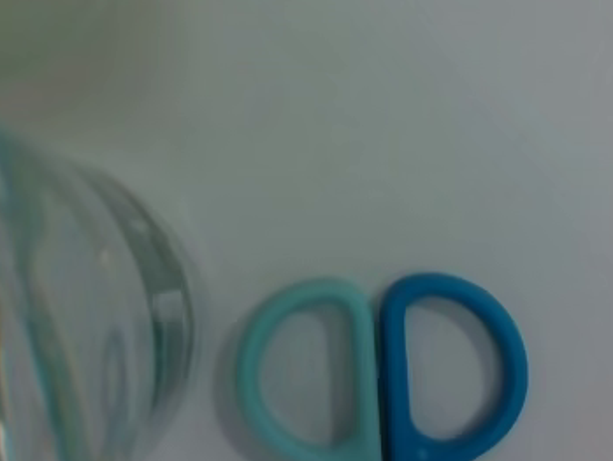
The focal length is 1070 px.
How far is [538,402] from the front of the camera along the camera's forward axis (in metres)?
0.214

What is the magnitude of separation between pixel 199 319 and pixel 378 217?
0.041m

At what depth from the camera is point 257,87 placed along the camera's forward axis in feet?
0.708

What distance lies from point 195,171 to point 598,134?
8.0cm

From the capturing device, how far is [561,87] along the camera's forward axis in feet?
0.710

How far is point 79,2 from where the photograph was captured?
8.45 inches

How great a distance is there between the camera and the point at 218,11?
8.51 inches

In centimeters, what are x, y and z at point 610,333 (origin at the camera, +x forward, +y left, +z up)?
(21.5, -5.8, -2.0)

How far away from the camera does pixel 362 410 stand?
0.210m

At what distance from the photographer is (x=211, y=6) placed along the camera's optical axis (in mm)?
216

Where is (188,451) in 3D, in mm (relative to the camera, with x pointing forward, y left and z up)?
(214, 23, -44)

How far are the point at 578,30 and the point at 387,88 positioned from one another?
0.039 metres

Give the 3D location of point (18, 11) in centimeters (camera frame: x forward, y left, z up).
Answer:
(21.4, 5.9, 4.5)

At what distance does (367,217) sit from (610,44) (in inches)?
2.30

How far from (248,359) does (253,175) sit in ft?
0.121

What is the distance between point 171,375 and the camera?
0.207 m

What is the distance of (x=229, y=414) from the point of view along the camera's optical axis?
0.214 metres

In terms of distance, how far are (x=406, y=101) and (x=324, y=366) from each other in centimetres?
5.5
